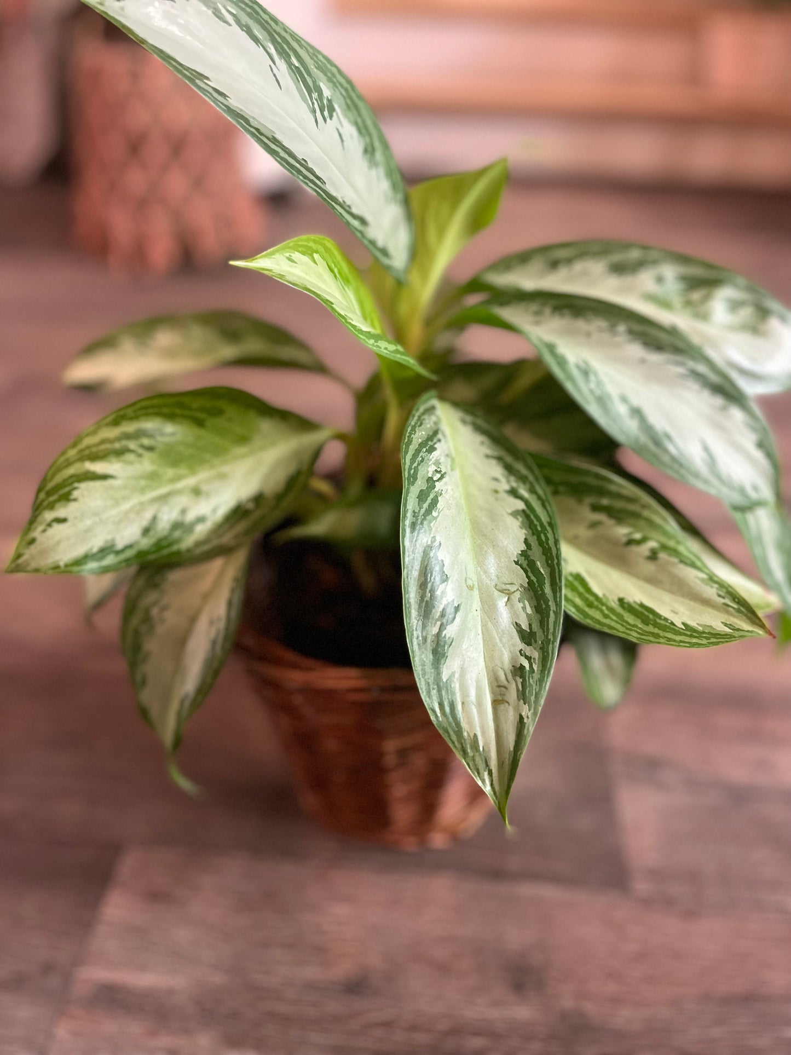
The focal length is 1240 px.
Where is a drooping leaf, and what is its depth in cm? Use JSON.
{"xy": [478, 586], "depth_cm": 52.2}
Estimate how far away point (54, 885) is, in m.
0.75
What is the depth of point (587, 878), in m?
0.77
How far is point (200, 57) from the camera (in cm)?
49.9
